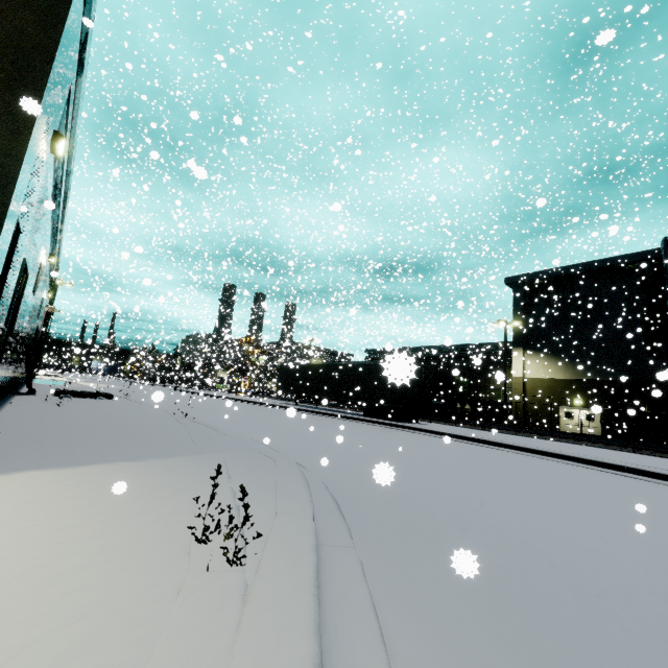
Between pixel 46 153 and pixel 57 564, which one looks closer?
pixel 57 564

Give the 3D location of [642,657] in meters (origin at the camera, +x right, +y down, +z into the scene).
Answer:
(1.88, 1.97, 2.03)

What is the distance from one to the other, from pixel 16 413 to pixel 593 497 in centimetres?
1212

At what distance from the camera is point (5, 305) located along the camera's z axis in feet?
20.5

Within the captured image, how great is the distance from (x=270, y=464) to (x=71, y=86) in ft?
30.2

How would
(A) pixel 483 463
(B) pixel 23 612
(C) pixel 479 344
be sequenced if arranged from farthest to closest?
(C) pixel 479 344 > (A) pixel 483 463 > (B) pixel 23 612

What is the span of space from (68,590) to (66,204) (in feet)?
55.6

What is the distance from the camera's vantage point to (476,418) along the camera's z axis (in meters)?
34.8

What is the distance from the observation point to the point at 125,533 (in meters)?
2.33

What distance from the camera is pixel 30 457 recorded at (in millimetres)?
3984

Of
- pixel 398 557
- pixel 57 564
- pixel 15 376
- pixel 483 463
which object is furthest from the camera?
pixel 15 376

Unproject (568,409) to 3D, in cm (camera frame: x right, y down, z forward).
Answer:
(2141, 691, 3052)

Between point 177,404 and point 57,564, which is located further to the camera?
point 177,404

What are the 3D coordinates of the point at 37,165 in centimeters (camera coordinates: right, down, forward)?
(-507, -288, 571)

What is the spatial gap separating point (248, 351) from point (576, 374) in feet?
133

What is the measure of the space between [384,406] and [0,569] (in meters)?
20.3

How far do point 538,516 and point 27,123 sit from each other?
7796 millimetres

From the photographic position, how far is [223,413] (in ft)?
53.9

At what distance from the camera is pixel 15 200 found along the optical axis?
3557mm

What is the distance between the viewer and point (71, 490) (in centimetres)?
305

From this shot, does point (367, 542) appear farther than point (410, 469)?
No

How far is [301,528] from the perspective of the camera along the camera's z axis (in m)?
2.68

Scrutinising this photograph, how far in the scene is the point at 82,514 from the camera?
256 cm
